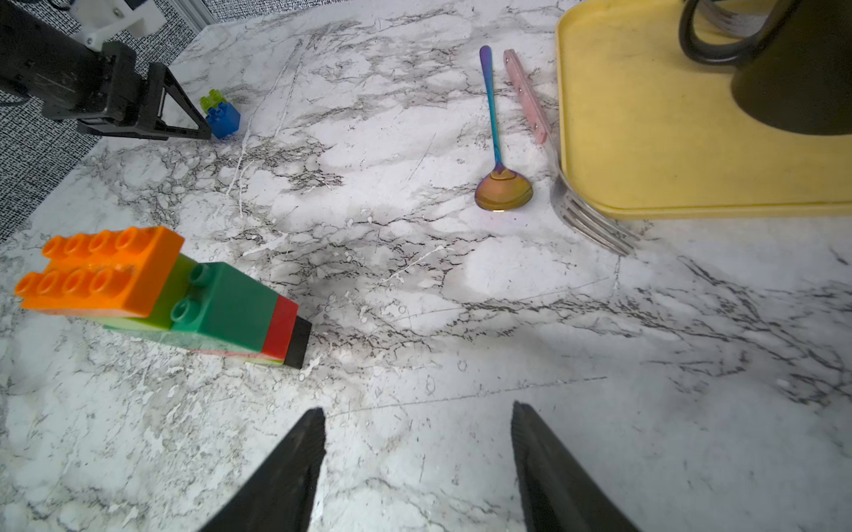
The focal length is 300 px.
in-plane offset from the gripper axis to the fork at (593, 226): right: 110 mm, then up: 21 mm
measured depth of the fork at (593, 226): 186 mm
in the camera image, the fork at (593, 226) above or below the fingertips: above
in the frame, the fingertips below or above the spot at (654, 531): above
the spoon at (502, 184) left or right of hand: right
